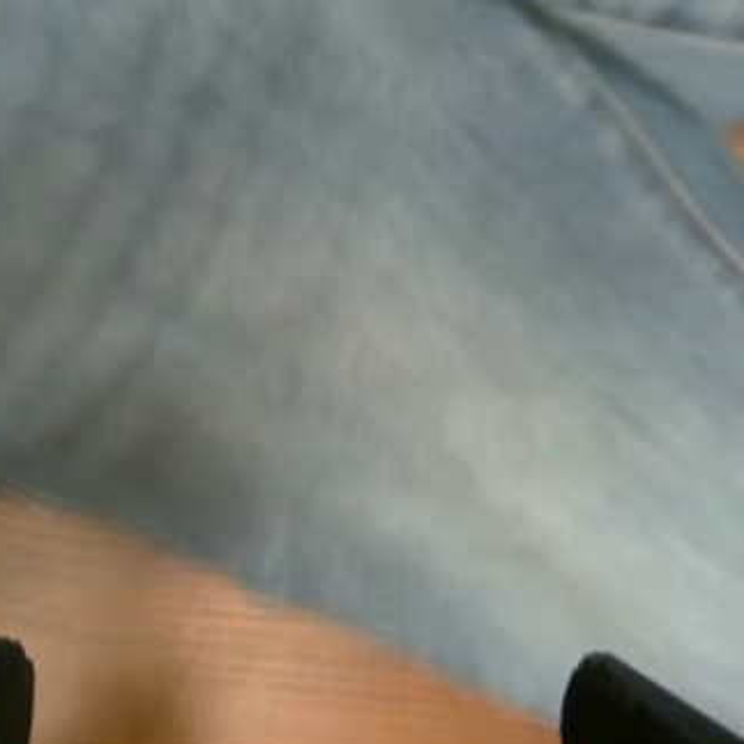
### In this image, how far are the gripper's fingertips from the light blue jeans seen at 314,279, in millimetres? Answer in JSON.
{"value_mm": 178}

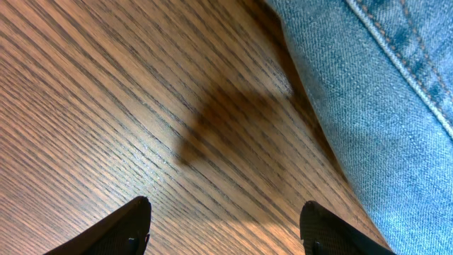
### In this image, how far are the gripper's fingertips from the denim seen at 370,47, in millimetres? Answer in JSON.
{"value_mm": 86}

